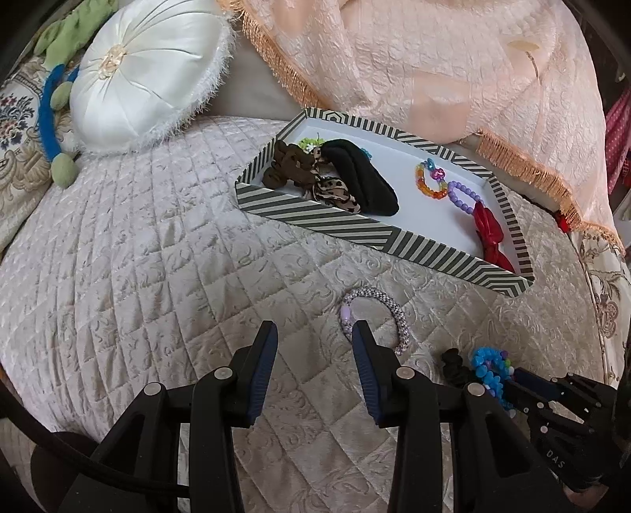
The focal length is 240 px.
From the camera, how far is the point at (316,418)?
5 in
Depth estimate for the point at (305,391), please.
6 in
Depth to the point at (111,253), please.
7 in
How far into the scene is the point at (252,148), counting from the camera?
12 in
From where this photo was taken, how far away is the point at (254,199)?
8 in
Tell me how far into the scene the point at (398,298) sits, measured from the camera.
8 in
